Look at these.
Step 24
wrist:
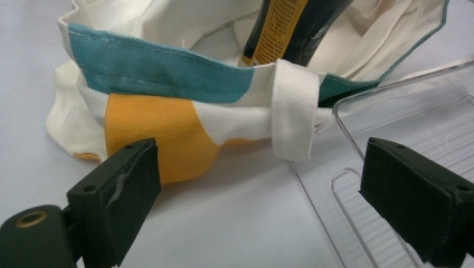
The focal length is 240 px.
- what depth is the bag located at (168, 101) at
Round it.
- 0.12 m.
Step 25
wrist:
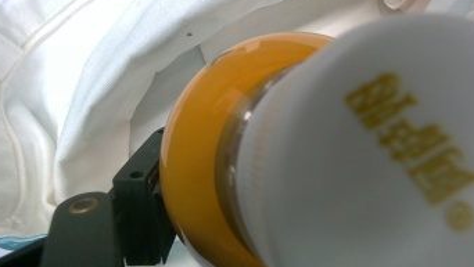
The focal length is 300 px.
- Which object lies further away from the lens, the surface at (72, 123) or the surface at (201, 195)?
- The surface at (72, 123).
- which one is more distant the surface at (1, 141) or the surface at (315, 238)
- The surface at (1, 141).
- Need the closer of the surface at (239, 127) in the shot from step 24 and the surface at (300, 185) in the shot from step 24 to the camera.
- The surface at (239, 127) in the shot from step 24.
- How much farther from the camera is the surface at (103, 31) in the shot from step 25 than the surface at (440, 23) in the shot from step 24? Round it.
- 0.05 m.
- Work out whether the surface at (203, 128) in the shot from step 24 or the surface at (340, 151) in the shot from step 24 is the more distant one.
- The surface at (340, 151) in the shot from step 24.
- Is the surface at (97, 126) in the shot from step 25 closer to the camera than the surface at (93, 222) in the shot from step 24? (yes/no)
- No.
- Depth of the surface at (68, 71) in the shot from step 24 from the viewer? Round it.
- 0.19 m.
